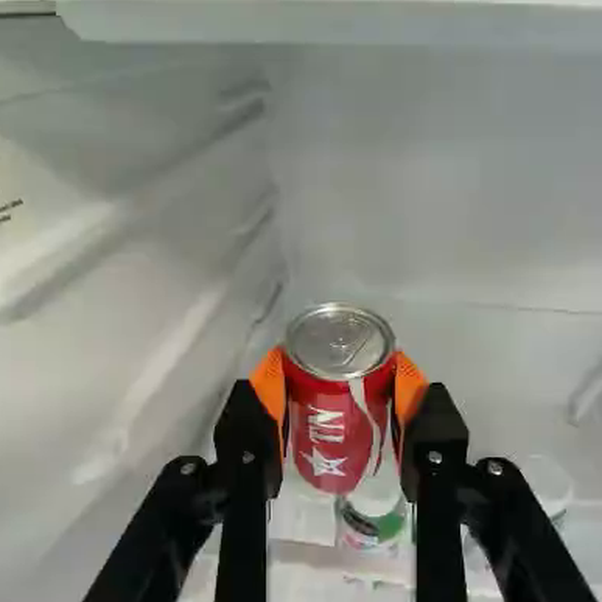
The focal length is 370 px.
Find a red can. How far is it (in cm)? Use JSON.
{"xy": [338, 344], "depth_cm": 19.5}
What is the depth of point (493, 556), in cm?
11.5
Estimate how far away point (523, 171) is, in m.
0.362
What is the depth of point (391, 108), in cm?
35.7
